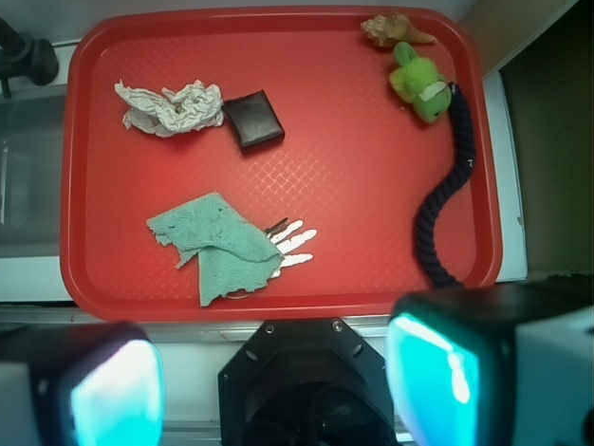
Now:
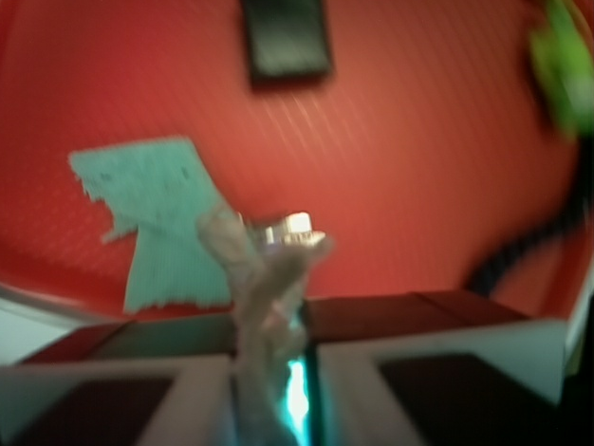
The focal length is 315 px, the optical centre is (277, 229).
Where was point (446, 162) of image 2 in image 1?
[368, 162]
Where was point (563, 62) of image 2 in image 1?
[412, 84]
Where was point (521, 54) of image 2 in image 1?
[389, 90]
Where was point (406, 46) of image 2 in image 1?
[322, 108]
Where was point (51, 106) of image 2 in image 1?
[125, 198]
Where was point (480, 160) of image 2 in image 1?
[388, 155]
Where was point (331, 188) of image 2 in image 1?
[307, 197]
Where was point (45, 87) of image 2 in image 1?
[118, 188]
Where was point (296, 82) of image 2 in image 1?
[268, 145]
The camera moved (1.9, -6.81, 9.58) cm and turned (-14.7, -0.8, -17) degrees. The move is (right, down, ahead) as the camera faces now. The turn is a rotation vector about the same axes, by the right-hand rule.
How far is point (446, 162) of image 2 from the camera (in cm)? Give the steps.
Same point in image 1: (368, 162)
Lens distortion: small
Without the rotation = (368, 162) rotated by (14.7, 0.8, 17) degrees = (410, 106)
Shift in y = 106 - 162 = -56 px
Pixels from centre = 106 - 229 = -123 px
Depth = (focal length × move down - pixels from centre × move ahead) / shift = (315 × (-6.81) - (-123) × 9.58) / (-56) = (-2145.15 - (-1178.34)) / (-56) = -966.81 / (-56) = 17.3 cm
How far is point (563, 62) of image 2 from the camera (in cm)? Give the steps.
Same point in image 1: (412, 84)
Lens distortion: too large to triangulate
Depth ≈ 14.8 cm
